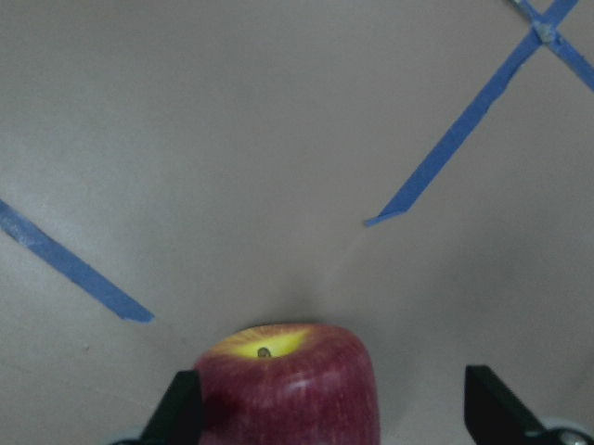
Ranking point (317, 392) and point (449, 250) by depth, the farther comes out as point (449, 250).
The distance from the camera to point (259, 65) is 202 mm.
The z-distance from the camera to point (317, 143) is 206 mm.
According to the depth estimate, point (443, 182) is 215 mm from the camera.
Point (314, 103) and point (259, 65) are 31 mm apart.
